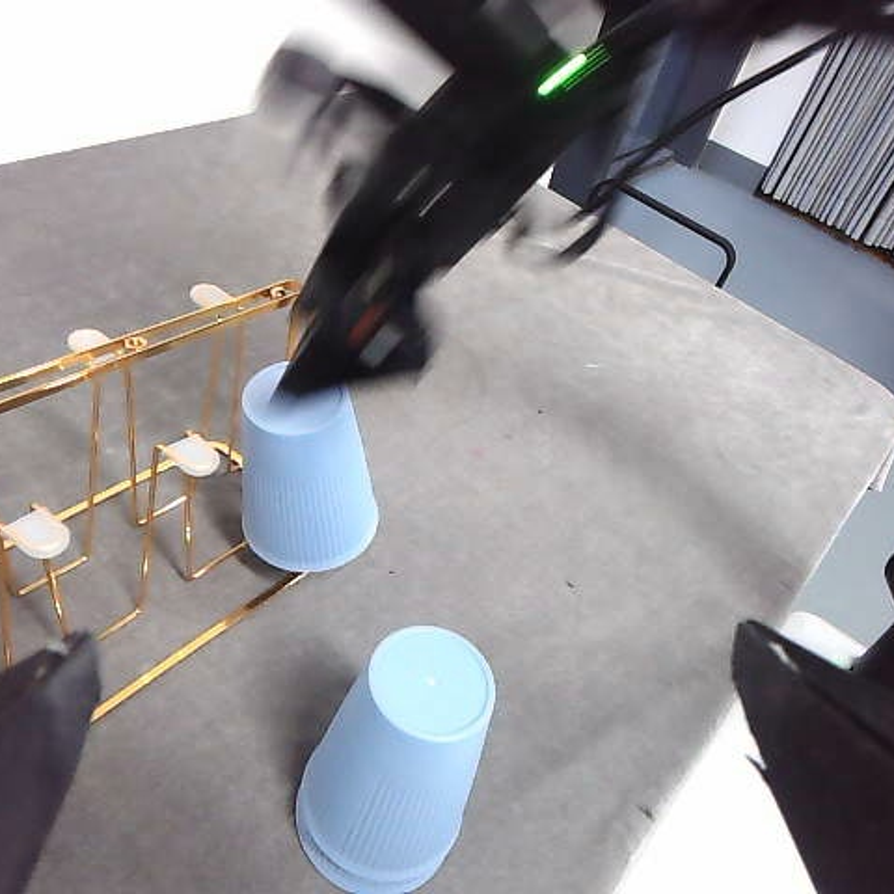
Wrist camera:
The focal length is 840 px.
Q1. How far must the end effector move forward until its tips are level with the light blue ribbed cup @ (x=390, y=772) in cm? Roughly is fine.
A1. Approximately 19cm.

Q2. The light blue ribbed cup @ (x=390, y=772) is on the left or the right of the end effector?
A2. Left, as far as I can tell.

Q3. Report the light blue ribbed cup @ (x=390, y=772)'s offset above or below the gripper's aim line in the gripper's own frame. Give it in cm. Roughly is fine.
A3. Approximately 19cm down.

